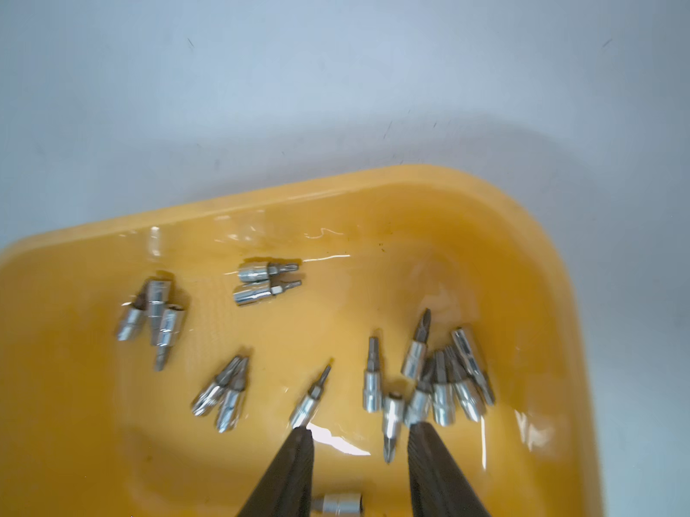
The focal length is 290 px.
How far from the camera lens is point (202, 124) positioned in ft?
0.586

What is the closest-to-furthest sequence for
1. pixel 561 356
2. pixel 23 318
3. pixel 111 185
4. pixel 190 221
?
pixel 561 356, pixel 190 221, pixel 23 318, pixel 111 185

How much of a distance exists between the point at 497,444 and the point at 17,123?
36.2cm

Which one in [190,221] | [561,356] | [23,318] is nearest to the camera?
[561,356]

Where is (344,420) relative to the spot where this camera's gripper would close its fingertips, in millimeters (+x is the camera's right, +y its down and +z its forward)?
(-1, 27, 60)

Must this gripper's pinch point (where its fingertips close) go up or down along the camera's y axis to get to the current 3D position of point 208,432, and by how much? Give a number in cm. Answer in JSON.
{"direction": "down", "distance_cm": 4.1}

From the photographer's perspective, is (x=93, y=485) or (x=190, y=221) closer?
(x=190, y=221)

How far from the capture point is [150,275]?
16.9 centimetres

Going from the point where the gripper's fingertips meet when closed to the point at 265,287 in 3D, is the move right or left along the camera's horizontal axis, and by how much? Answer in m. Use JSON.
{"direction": "left", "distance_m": 0.045}

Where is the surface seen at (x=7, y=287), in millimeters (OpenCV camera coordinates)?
(-160, 13, 129)

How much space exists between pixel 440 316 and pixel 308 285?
71 millimetres

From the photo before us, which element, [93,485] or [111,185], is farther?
[111,185]

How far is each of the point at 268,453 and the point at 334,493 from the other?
40mm

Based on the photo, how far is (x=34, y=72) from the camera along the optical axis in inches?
7.92

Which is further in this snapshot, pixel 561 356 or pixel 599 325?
pixel 599 325

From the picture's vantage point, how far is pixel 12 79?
204 mm

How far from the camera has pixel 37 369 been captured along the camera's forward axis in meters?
0.142

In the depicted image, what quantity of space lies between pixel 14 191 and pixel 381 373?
27.8cm

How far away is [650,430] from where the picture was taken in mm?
140

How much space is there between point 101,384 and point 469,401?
0.681 ft

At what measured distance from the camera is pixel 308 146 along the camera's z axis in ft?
0.552

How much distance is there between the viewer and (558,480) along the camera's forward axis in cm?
10.6

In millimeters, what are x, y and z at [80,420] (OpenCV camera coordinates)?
(-151, 86, 155)

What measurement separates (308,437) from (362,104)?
6.12 inches

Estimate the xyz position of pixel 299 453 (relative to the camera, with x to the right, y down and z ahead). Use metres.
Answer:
(-0.012, 0.049, 0.075)

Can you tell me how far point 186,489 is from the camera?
161 millimetres

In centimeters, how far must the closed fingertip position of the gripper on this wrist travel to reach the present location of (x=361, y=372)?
6.1
